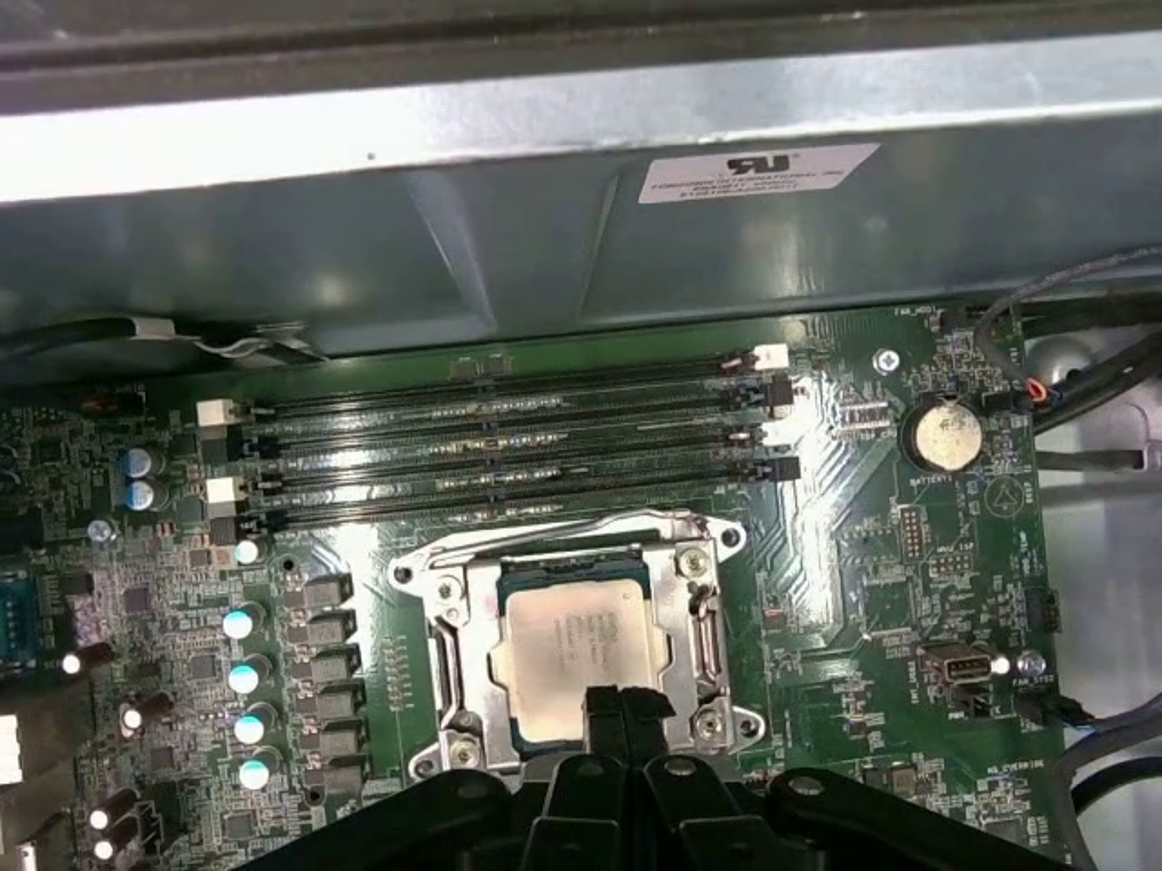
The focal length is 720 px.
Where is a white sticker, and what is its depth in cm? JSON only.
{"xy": [752, 173], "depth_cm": 9.9}
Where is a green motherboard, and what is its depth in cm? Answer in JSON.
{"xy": [881, 557], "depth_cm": 21.2}
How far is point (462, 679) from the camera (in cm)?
20.0
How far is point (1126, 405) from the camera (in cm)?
23.4
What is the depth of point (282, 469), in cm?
19.9
